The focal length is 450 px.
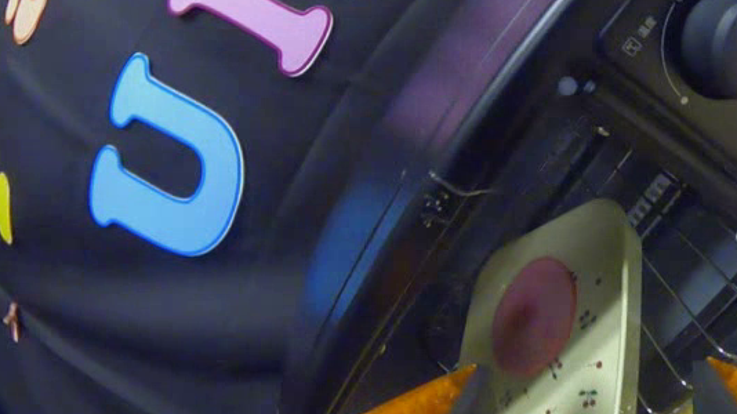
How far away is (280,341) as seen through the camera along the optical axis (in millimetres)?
889

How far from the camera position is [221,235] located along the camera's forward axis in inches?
31.27

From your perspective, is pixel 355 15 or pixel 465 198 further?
pixel 355 15

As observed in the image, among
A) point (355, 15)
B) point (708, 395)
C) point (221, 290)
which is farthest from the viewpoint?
point (221, 290)

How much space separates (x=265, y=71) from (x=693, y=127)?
2.140ft

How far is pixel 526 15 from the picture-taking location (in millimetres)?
110

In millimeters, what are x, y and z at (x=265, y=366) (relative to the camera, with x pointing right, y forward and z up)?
(-258, 921, -376)

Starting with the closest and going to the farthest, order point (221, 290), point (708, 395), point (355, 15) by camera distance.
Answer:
1. point (708, 395)
2. point (355, 15)
3. point (221, 290)

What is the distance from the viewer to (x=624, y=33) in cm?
9.5

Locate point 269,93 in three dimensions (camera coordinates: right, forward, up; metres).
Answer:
(-0.167, 0.680, 0.190)

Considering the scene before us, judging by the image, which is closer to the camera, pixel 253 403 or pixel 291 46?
pixel 291 46

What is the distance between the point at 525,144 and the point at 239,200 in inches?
27.66

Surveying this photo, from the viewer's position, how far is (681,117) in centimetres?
10.4

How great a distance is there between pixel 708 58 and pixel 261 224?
750 mm

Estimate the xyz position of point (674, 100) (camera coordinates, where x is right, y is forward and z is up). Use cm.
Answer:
(8.3, 10.2, 3.6)

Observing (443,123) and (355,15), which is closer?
(443,123)

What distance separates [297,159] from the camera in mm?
725

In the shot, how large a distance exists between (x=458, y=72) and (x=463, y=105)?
32 millimetres

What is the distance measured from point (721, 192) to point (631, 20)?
81mm

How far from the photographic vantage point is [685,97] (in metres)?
0.10

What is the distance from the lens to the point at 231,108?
2.279 ft

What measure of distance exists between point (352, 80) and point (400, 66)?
7.6 cm

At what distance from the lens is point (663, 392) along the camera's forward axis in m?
0.17
